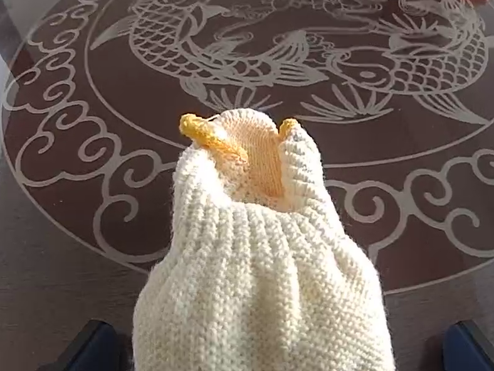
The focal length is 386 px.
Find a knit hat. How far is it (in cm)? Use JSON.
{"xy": [257, 311], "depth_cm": 7.7}
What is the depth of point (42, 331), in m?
0.110
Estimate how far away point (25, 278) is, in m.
0.119
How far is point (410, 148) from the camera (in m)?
0.146
